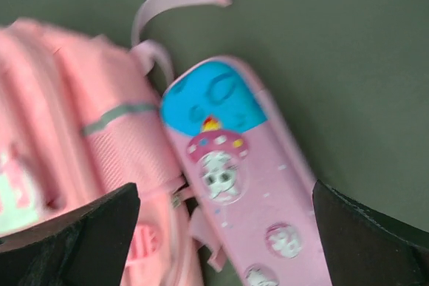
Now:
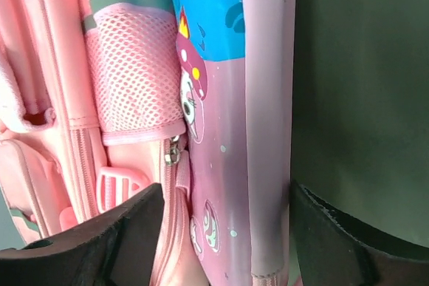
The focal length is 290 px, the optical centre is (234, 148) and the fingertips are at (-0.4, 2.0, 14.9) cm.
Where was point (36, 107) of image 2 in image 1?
[48, 197]
